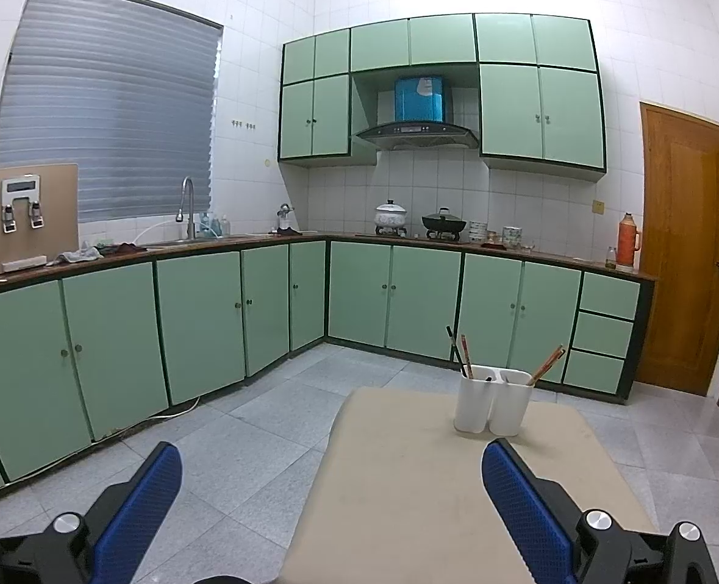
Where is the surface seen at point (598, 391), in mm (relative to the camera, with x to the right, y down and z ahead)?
(1473, 555, 1886)

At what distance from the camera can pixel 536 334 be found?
2042 mm

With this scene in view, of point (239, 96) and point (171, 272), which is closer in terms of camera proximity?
point (171, 272)

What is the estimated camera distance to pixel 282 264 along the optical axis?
215.2 centimetres

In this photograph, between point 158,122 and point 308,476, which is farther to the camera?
point 158,122

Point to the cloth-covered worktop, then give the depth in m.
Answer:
(424, 500), 0.505 m

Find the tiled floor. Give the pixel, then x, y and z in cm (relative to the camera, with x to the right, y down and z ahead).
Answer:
(241, 439), at (-49.7, 61.7, 143.7)

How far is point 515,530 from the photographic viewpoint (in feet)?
0.291

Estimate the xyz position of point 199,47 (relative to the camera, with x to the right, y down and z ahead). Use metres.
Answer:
(-1.010, -1.680, 1.951)

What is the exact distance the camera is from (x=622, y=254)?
1875 millimetres

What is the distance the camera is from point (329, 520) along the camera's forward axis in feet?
1.482

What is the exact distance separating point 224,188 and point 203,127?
45.7cm

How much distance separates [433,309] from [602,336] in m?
1.084

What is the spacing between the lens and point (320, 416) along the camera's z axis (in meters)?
1.693

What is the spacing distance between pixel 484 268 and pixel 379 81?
160.6cm

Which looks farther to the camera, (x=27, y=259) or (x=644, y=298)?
(x=644, y=298)

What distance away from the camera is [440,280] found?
7.457 feet

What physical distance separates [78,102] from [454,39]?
2.265 metres

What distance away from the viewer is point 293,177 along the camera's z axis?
301.5cm
